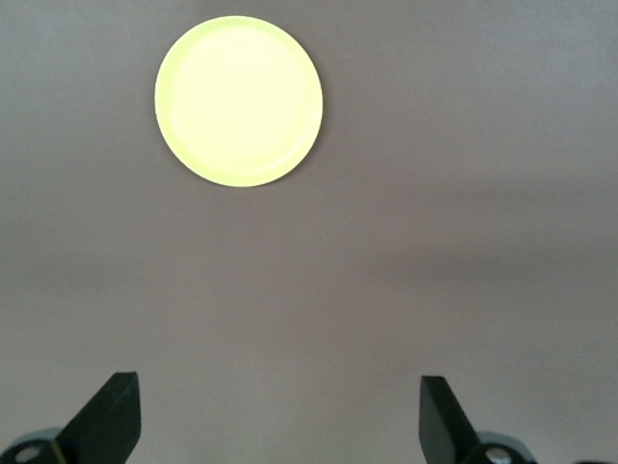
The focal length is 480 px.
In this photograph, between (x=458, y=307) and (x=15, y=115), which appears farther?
(x=458, y=307)

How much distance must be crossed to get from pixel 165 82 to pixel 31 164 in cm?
19.1

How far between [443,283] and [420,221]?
90 mm

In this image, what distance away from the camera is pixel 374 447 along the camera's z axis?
0.689m

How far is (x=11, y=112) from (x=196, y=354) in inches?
14.41

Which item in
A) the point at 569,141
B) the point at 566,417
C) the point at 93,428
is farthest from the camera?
the point at 566,417

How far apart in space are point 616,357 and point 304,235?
465 mm

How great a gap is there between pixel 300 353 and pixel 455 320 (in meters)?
0.210

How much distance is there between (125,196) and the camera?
570 mm

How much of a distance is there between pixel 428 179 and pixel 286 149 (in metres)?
0.174

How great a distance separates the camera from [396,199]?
22.73 inches

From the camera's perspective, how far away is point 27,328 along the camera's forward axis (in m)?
0.620

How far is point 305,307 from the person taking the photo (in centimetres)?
61.9

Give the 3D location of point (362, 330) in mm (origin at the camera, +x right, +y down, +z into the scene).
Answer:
(70, 128, 630)

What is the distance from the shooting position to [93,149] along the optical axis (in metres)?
0.553

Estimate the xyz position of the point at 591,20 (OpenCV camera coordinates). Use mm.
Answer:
(317, -238, 518)

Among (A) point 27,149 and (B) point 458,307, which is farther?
(B) point 458,307

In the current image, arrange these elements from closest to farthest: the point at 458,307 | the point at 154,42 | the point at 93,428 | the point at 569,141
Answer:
the point at 93,428, the point at 154,42, the point at 569,141, the point at 458,307

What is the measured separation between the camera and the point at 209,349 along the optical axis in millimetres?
635

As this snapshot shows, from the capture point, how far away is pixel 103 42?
517mm

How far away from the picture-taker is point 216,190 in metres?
0.571

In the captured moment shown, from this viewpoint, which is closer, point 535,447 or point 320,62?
point 320,62

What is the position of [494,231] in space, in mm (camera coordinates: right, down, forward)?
(231, -1, 592)
